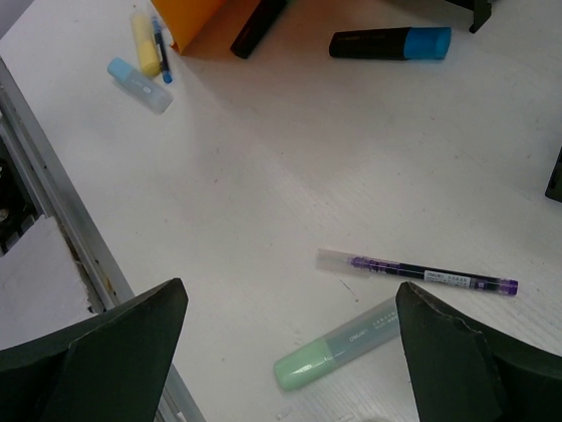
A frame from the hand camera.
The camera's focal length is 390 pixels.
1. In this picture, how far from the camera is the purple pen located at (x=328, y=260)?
The depth is 311 mm.
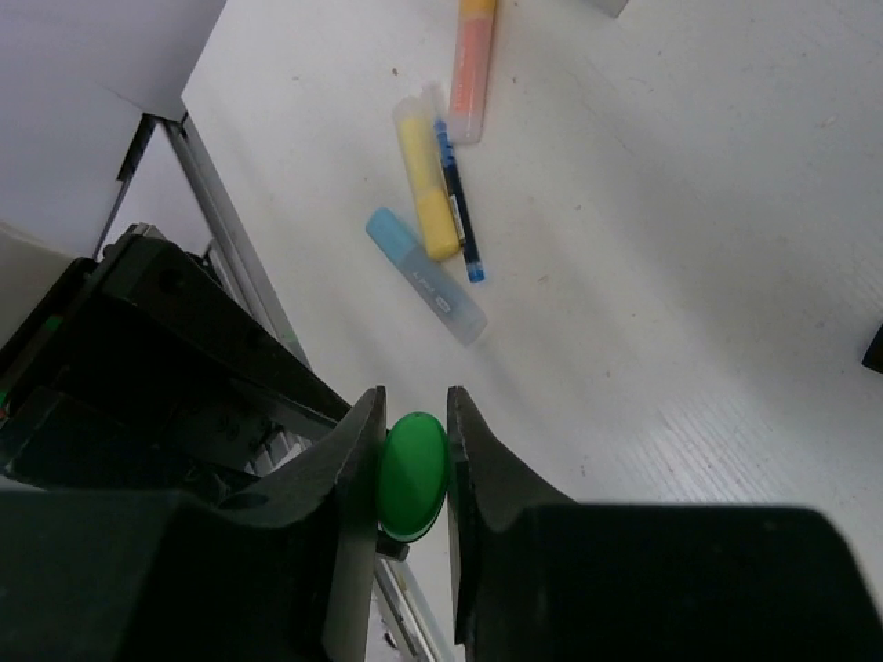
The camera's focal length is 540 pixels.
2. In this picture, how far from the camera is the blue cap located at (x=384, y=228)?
The depth is 374 mm.
